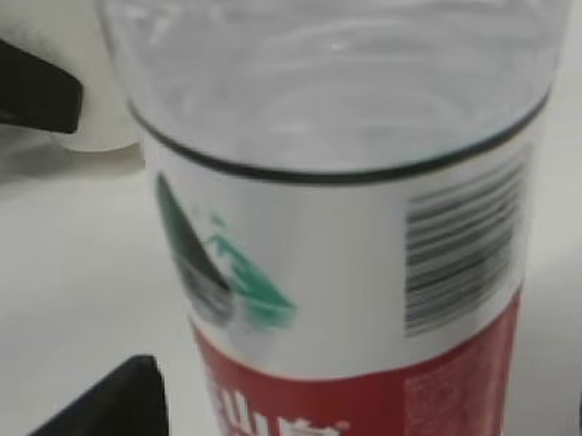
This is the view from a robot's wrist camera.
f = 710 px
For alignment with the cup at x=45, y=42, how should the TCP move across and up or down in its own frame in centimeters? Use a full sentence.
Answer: Move 11.9cm to the left and 3.3cm up to align with the cup at x=45, y=42.
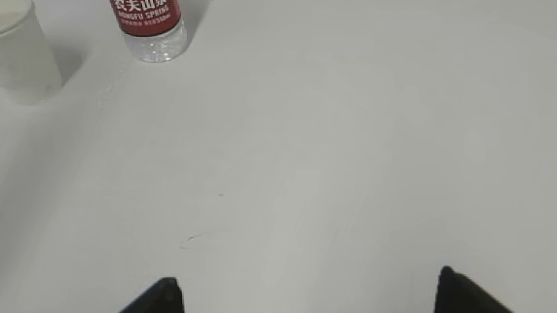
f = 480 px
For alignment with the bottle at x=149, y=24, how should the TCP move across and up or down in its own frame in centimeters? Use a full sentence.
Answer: Move 15.0cm to the left and 4.2cm up to align with the bottle at x=149, y=24.
